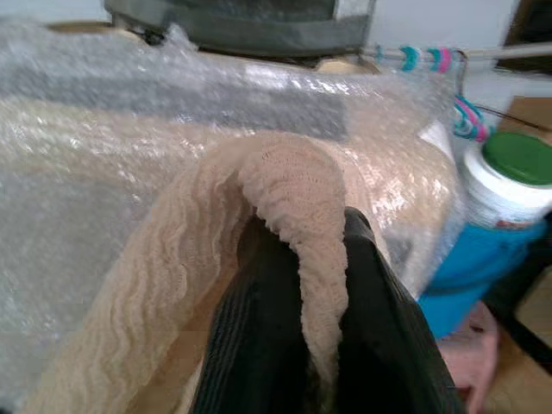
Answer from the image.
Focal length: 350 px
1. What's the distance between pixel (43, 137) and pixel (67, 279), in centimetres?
Approximately 11.3 centimetres
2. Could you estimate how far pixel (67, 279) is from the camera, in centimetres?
Approximately 28.1 centimetres
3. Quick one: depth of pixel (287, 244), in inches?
Approximately 2.4 inches
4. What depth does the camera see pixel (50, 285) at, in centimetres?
Approximately 28.2 centimetres
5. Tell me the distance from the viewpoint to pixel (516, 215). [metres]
Approximately 0.477 metres
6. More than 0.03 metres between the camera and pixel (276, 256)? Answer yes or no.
Yes
